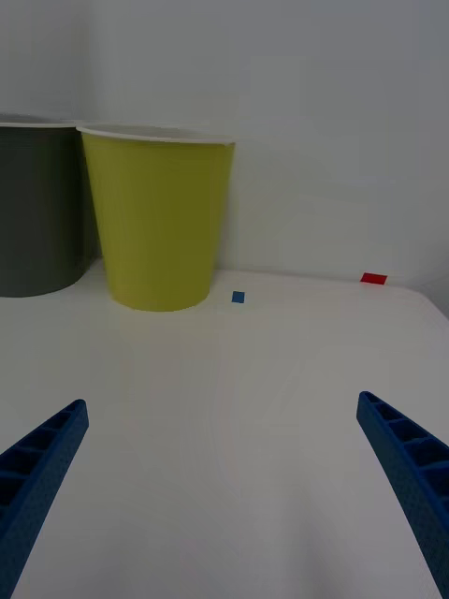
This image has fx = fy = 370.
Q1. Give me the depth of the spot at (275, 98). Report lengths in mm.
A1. around 526 mm

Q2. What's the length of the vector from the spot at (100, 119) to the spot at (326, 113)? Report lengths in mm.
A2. around 347 mm

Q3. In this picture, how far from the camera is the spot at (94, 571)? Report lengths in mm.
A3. around 235 mm

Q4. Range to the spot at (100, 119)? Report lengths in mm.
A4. around 577 mm

